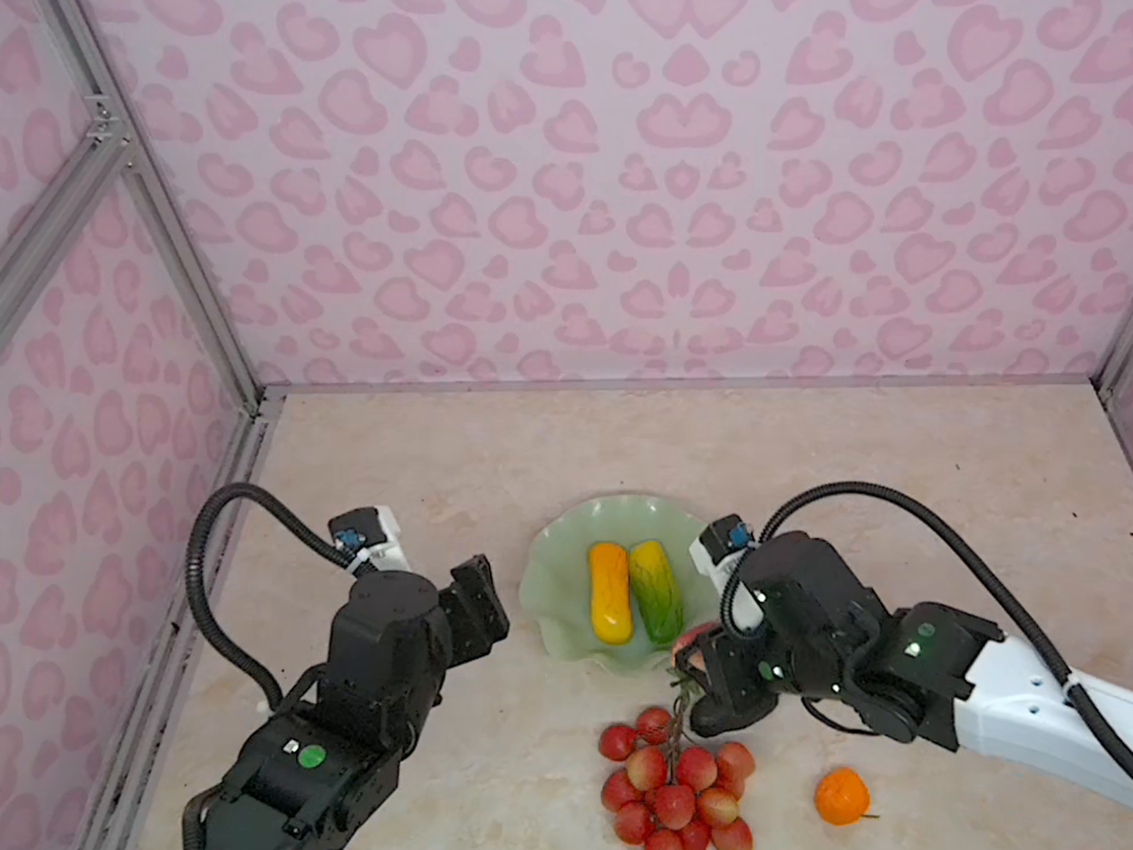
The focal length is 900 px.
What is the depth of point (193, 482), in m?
1.15
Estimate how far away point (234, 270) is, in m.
1.12
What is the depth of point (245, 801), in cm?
52.2
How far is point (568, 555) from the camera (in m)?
1.01
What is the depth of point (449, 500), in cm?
111.6
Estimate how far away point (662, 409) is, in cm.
121.0
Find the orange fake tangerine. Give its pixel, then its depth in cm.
(842, 797), 83.8 cm
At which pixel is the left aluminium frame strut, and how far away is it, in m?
(100, 148), 0.909 m
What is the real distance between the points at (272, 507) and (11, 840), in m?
0.49
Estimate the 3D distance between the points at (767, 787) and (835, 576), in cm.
37.3
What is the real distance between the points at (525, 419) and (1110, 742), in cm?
85.9
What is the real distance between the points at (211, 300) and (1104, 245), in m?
1.11
